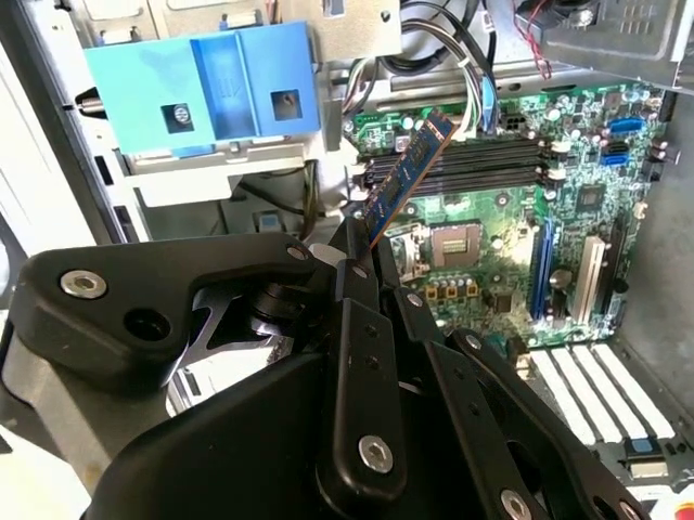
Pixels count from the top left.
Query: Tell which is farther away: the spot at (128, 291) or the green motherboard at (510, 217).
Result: green motherboard at (510, 217)
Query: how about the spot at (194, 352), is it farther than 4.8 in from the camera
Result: No.
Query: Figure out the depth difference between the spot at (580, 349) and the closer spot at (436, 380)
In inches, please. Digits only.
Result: 13.3
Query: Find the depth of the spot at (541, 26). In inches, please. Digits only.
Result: 10.5
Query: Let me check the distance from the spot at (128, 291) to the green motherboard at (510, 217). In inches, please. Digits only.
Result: 13.2
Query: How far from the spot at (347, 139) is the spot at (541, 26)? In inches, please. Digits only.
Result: 5.7
